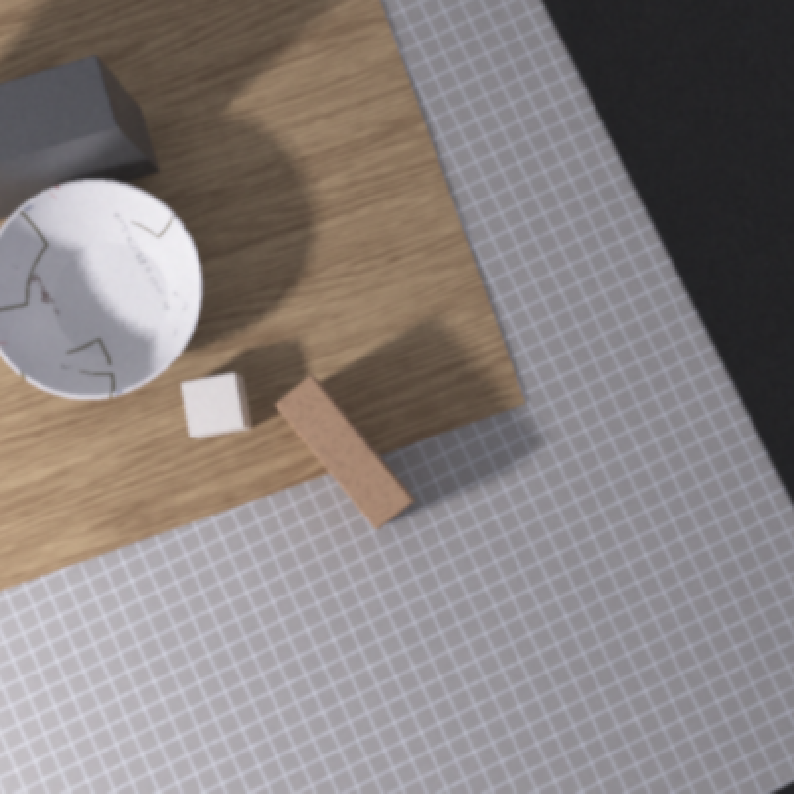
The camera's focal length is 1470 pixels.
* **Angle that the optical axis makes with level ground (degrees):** 86
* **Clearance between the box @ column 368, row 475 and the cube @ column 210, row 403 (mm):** 26
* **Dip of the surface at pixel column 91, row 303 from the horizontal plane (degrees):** 0
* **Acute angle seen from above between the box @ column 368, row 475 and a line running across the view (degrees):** 51
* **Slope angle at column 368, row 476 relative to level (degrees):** 0
